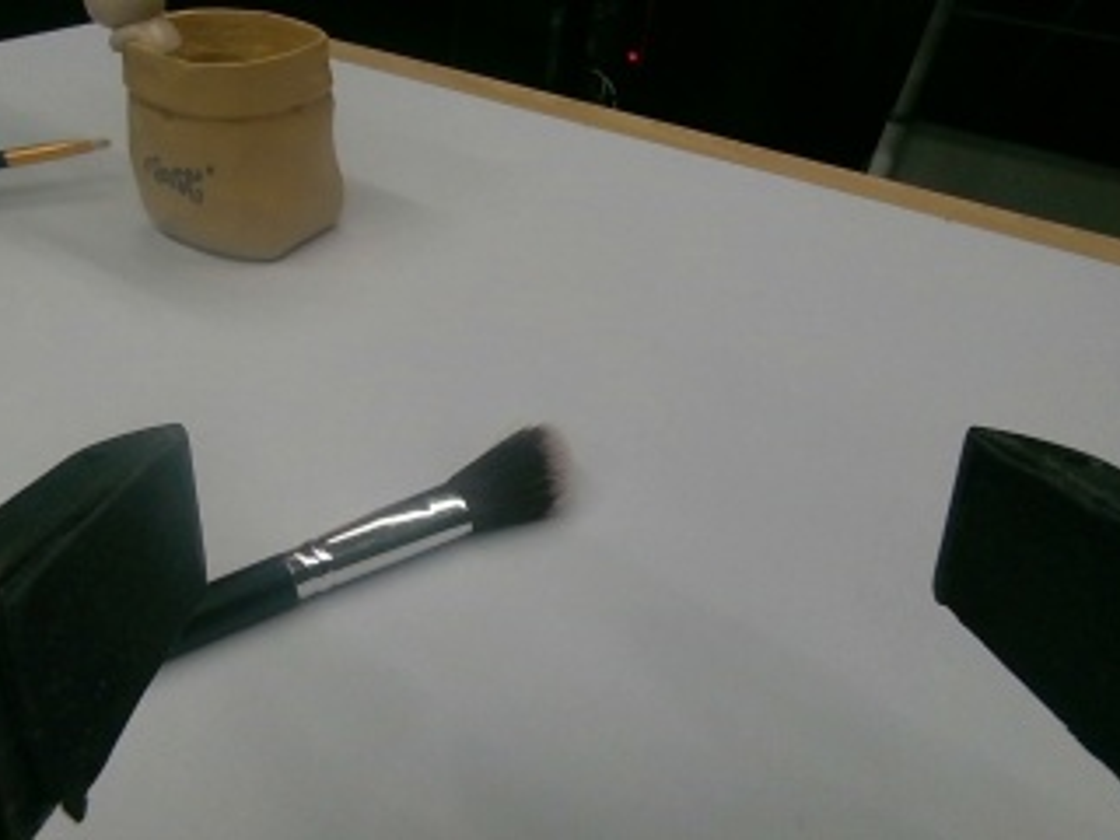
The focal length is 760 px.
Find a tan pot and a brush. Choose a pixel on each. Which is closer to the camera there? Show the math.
Tan pot: at (229, 96), depth ≈ 26.4 cm
Brush: at (502, 495), depth ≈ 19.5 cm
Compare the depths: 19.5 < 26.4
Closer: brush
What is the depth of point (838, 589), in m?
0.19
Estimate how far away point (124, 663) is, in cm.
7.1
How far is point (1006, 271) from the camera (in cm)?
33.1
